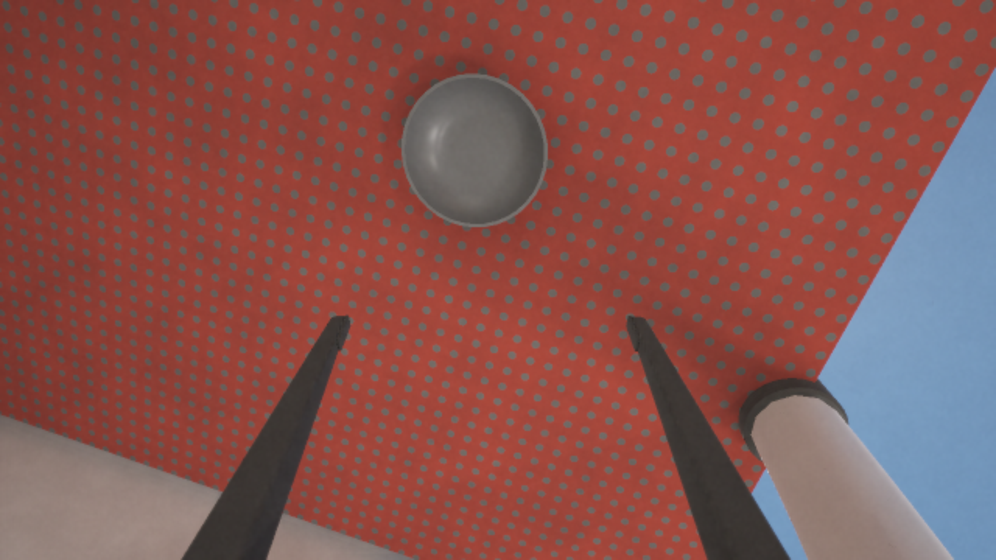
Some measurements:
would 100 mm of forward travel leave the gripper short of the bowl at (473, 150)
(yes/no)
yes
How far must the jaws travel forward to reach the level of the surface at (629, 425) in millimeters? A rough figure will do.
199
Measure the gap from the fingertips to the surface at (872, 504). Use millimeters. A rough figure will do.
309
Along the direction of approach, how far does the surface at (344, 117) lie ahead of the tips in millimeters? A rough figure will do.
323
